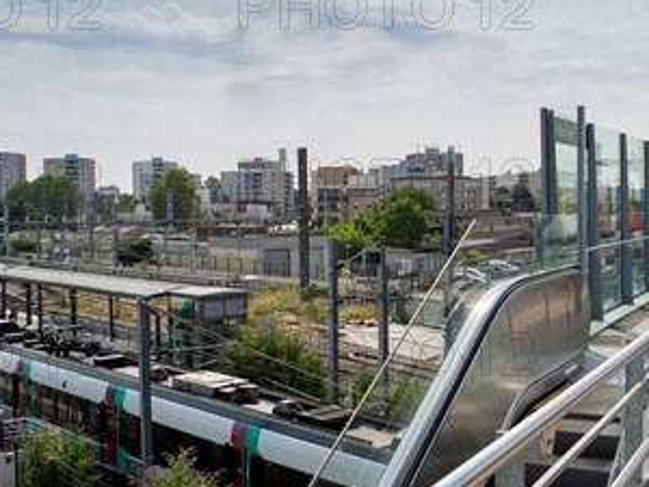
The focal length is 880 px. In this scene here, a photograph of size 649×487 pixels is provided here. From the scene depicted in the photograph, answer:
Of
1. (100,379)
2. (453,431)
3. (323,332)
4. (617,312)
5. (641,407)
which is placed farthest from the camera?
(323,332)

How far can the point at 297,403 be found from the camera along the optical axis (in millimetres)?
13723

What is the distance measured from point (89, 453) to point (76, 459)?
0.36m

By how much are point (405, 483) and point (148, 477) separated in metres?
10.6

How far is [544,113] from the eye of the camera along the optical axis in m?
7.84

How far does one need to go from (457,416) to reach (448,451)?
203 millimetres

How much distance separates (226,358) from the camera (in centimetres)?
1989

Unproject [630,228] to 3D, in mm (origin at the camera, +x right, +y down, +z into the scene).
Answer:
(3924, -192, 10903)

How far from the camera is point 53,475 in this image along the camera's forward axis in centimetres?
1786

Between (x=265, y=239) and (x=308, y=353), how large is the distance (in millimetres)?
39306

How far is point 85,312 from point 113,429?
17.2 metres

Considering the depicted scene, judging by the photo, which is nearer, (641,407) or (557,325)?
(641,407)

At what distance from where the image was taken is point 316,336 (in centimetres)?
2677

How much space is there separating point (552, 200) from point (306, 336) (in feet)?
63.0

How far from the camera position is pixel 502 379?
5.48m

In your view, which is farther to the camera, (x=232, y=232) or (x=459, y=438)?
(x=232, y=232)

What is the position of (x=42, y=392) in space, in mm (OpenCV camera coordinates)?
(-6017, 3230, 20126)

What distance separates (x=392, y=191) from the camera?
79592 mm

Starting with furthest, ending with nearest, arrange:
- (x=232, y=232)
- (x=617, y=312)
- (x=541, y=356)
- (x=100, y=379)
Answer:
1. (x=232, y=232)
2. (x=100, y=379)
3. (x=617, y=312)
4. (x=541, y=356)

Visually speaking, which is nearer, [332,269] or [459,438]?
[459,438]

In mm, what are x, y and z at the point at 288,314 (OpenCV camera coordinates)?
(-1075, 2260, 28281)

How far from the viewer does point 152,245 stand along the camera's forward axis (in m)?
37.1

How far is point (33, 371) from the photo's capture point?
66.5 ft
